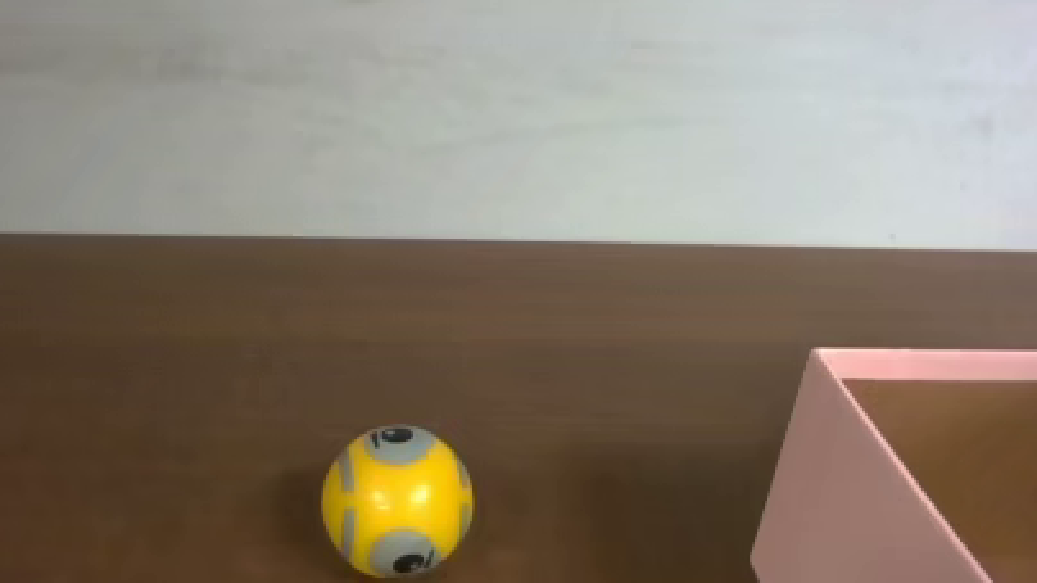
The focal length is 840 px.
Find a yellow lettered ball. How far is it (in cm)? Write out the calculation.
Location: (396, 499)
Opposite edges: (343, 556), (450, 449)
Span in pixels = sqrt((450 - 343)^2 + (556 - 449)^2) = 151 px
Real span ≈ 5.7 cm
Distance = focal length * real span / span in pixels = 840 * 5.7 / 151 = 31.7 cm
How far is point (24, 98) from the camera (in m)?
0.559
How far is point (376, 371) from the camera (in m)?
0.464
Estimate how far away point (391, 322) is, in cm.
51.2
